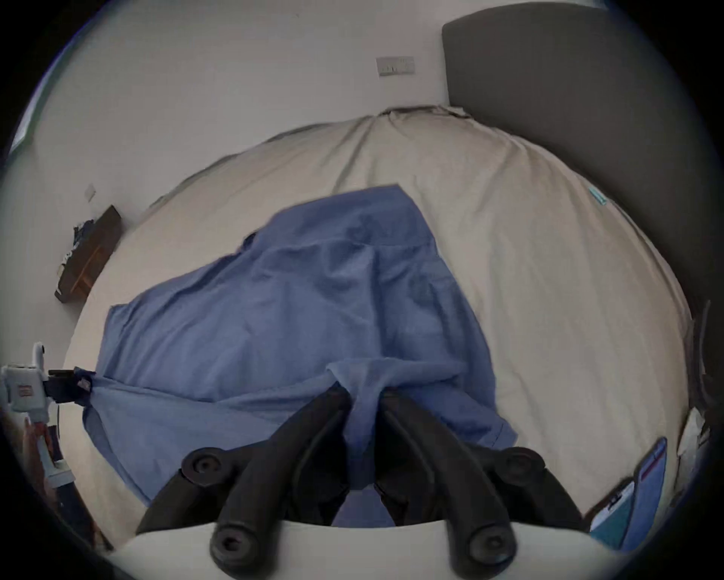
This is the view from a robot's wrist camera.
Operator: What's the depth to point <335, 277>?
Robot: 17.7 cm.
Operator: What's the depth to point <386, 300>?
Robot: 16.5 cm.
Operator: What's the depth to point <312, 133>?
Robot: 70.1 cm.
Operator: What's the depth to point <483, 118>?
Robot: 56.2 cm.
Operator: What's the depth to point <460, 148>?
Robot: 37.7 cm.
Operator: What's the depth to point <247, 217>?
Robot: 32.3 cm.
